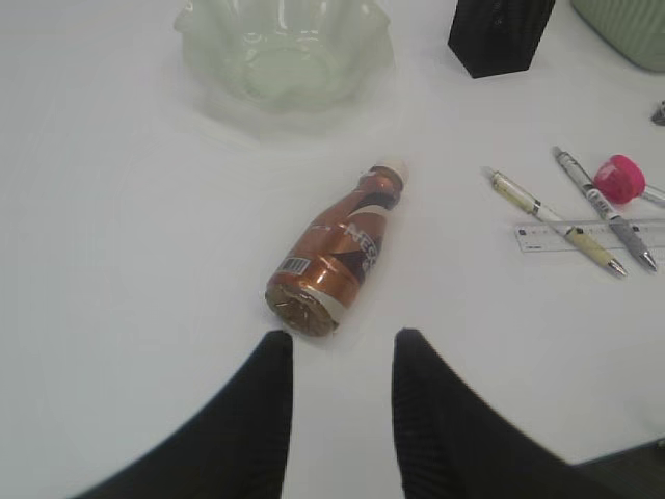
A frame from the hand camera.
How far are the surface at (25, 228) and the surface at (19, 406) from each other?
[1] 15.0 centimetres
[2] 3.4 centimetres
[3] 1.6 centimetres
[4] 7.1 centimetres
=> [1]
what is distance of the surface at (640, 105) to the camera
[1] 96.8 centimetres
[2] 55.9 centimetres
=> [2]
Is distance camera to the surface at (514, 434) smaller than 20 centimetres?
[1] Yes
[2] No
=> [1]
